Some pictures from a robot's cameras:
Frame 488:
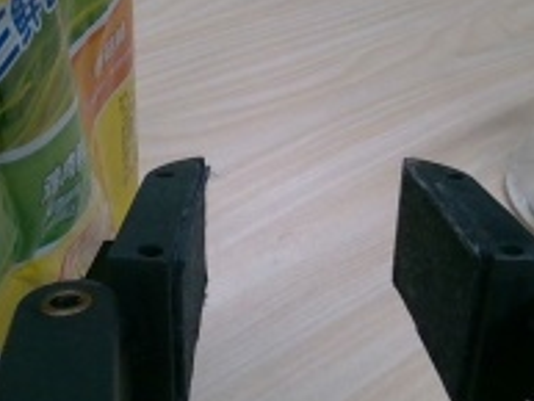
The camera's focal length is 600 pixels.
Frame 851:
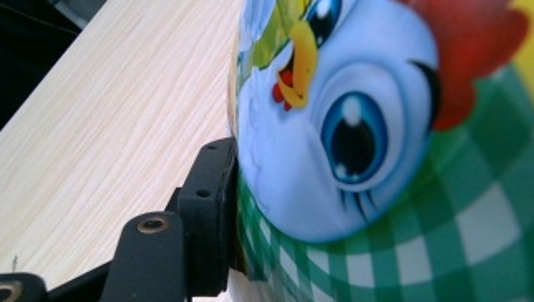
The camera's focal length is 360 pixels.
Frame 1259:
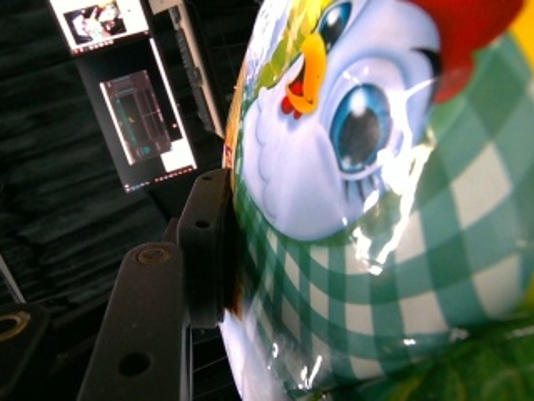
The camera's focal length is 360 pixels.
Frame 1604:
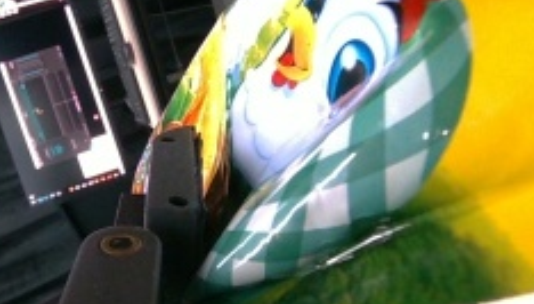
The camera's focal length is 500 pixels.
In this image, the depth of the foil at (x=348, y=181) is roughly 65 mm.
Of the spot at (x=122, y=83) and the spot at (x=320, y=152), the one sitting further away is the spot at (x=122, y=83).
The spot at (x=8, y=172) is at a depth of 1884 mm.
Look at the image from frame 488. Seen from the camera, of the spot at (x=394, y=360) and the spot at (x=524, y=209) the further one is the spot at (x=524, y=209).
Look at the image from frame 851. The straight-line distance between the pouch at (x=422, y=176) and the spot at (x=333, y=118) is 18 mm.
